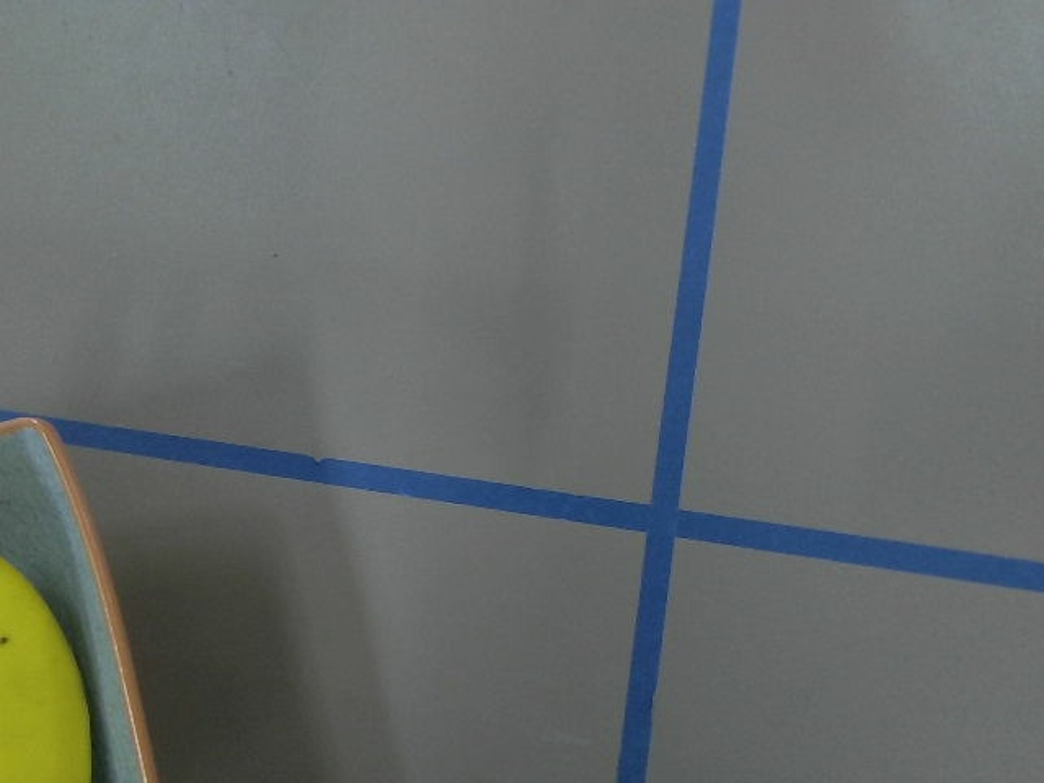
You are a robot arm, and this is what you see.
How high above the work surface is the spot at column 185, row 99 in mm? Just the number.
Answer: 0
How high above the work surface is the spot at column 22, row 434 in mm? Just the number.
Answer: 65
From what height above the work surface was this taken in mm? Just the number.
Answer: 283
